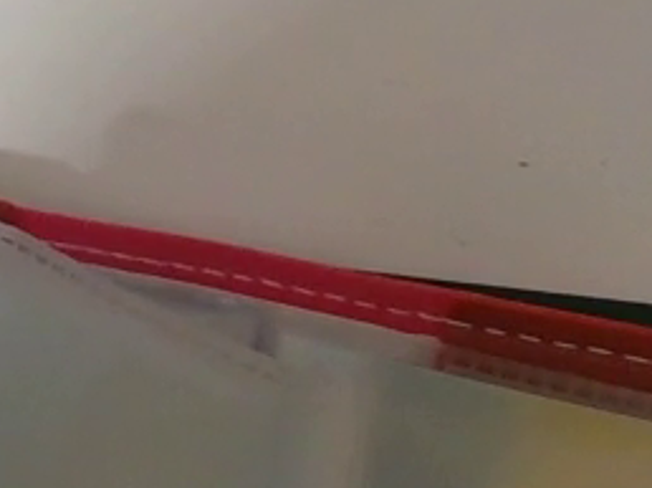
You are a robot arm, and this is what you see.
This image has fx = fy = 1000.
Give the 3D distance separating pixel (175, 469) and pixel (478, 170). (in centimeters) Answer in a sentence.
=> From pixel (175, 469) to pixel (478, 170) it is 3.9 cm.
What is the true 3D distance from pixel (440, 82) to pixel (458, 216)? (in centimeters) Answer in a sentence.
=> The distance of pixel (440, 82) from pixel (458, 216) is about 1.3 cm.
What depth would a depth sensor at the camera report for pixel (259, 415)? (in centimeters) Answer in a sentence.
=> The depth of pixel (259, 415) is 8.5 cm.
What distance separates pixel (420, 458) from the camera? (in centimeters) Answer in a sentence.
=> The scene depth at pixel (420, 458) is 9.7 cm.
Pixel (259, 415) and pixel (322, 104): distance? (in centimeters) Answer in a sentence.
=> The direct distance between pixel (259, 415) and pixel (322, 104) works out to 3.0 cm.
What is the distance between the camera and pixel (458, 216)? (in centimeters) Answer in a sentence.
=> Relative to the camera, pixel (458, 216) sits at a depth of 9.6 cm.
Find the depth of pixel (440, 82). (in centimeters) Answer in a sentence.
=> Pixel (440, 82) appears at a camera distance of 9.5 cm.
